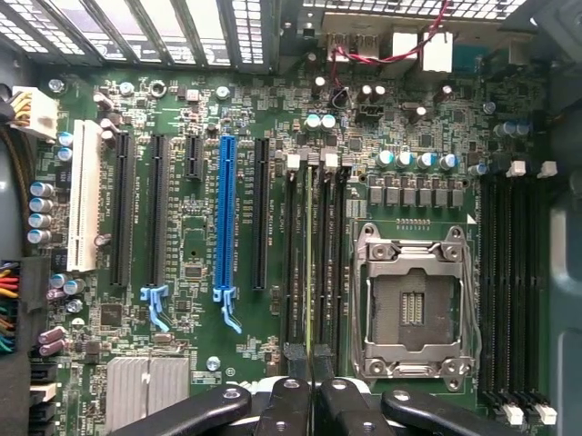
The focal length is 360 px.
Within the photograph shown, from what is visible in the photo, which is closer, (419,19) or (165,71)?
(419,19)

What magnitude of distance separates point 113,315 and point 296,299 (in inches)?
4.36

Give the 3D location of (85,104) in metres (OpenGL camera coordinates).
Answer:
(-0.126, 0.073, -0.217)

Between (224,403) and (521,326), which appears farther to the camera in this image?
(521,326)

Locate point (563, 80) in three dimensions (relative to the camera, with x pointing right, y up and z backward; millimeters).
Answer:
(172, 90, -223)

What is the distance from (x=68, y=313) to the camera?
0.693ft

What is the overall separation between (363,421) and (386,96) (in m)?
0.200

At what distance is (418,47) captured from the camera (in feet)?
0.651

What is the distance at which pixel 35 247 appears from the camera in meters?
0.211

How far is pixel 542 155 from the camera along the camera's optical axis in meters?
0.233

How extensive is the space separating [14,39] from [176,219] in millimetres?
128

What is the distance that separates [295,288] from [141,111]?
0.473 ft

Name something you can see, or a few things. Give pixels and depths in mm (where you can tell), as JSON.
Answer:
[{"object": "empty CPU socket", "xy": [414, 310], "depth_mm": 224}, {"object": "ram", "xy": [309, 273]}]

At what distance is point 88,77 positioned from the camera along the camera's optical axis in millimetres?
218

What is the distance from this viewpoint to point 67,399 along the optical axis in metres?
0.210

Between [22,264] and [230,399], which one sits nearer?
[230,399]

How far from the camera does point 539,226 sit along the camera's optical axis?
0.230 meters

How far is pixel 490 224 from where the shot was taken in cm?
22.6
